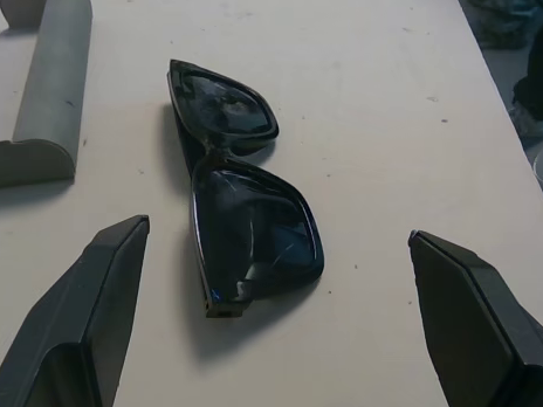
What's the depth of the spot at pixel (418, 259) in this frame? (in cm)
12.3 centimeters

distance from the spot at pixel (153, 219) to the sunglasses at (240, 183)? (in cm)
4.8 centimeters

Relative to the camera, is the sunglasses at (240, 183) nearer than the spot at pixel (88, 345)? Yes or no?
No

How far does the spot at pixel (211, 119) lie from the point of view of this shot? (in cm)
24.3 centimeters

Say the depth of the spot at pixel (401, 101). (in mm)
283 millimeters

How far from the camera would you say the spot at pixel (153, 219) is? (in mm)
225 millimeters

